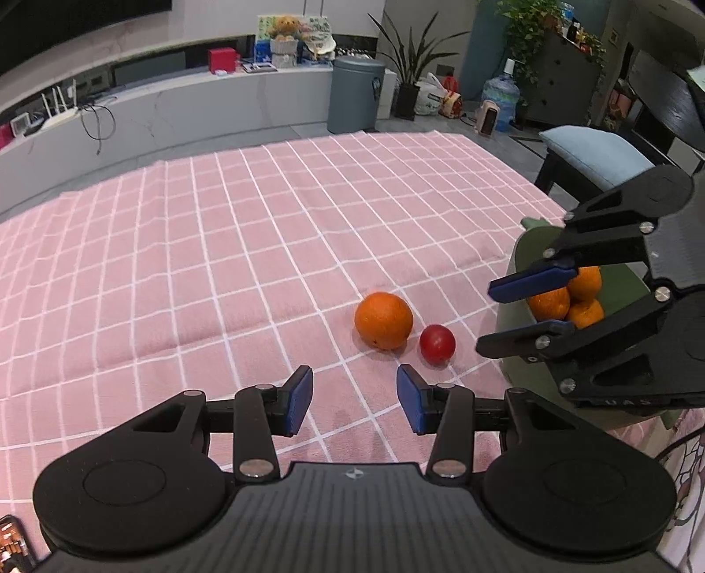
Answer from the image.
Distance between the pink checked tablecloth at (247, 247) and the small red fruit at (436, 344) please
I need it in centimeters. around 19.9 centimeters
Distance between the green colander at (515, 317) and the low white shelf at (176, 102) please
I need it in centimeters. around 156.6 centimeters
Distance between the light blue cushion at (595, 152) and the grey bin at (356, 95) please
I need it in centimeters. around 113.8 centimeters
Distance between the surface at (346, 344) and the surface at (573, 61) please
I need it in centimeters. around 313.6 centimeters
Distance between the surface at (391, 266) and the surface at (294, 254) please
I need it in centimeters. around 9.4 centimeters
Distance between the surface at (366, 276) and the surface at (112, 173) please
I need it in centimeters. around 147.1 centimeters
